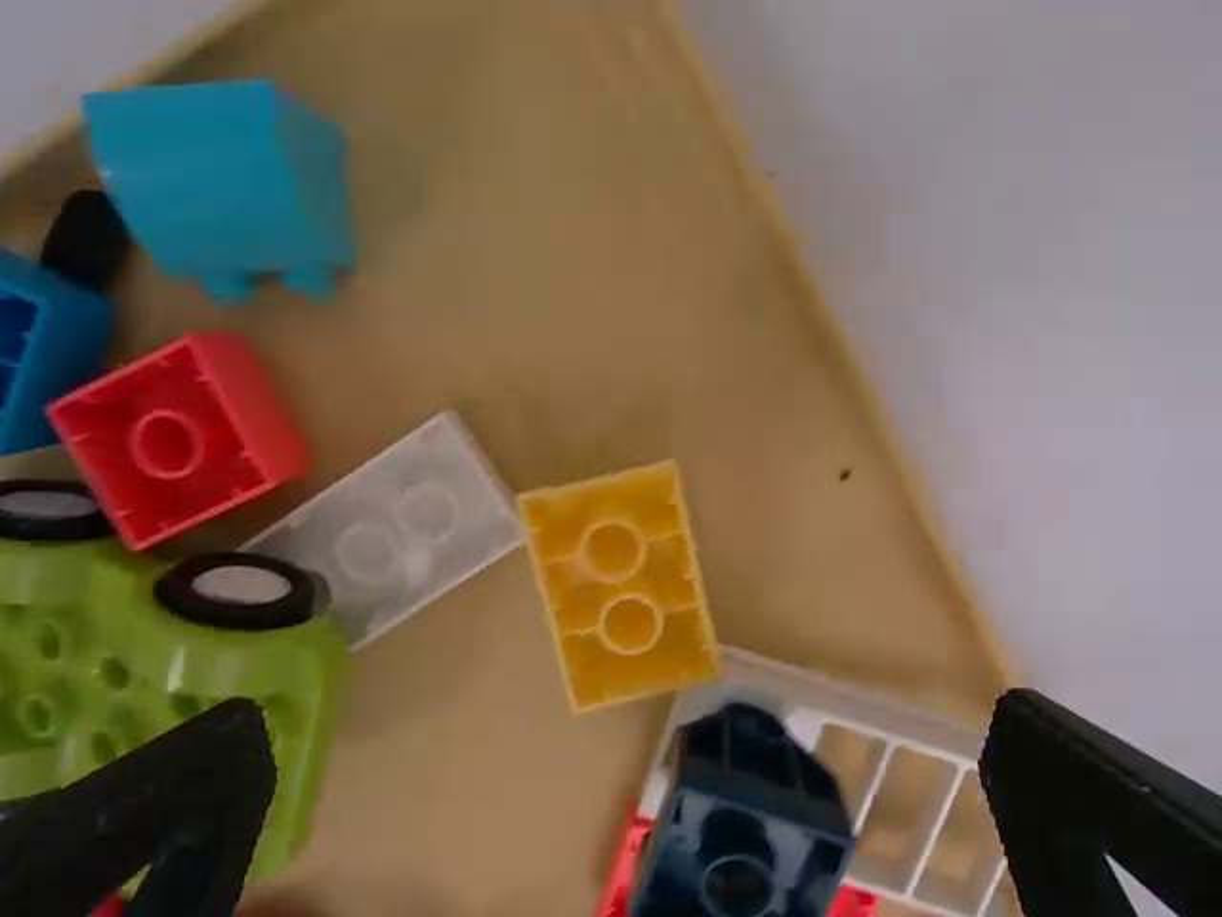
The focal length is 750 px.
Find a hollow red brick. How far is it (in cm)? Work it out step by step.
Position in the image: (182, 440)
Endpoints: (140, 357), (218, 514)
Span in the image = √((218 - 140)² + (514 - 357)²) = 175 px
Actual span ≈ 3.3 cm
Distance = focal length × actual span / span in the image = 750 × 3.3 / 175 = 14.1 cm
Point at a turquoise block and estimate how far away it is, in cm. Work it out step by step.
Position in the image: (231, 182)
Endpoints: (111, 202), (347, 184)
Span in the image = √((347 - 111)² + (202 - 184)²) = 237 px
Actual span ≈ 4.2 cm
Distance = focal length × actual span / span in the image = 750 × 4.2 / 237 = 13.3 cm
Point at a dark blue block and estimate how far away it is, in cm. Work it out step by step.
Position in the image: (741, 830)
Endpoints: (664, 802), (849, 855)
Span in the image = √((849 - 664)² + (855 - 802)²) = 192 px
Actual span ≈ 3.4 cm
Distance = focal length × actual span / span in the image = 750 × 3.4 / 192 = 13.3 cm
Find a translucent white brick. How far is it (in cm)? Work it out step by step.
Position in the image: (396, 524)
Endpoints: (345, 477), (429, 603)
Span in the image = √((429 - 345)² + (603 - 477)²) = 151 px
Actual span ≈ 3.2 cm
Distance = focal length × actual span / span in the image = 750 × 3.2 / 151 = 15.9 cm
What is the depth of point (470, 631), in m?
0.17
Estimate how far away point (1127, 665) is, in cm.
18.3
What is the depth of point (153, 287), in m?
0.16
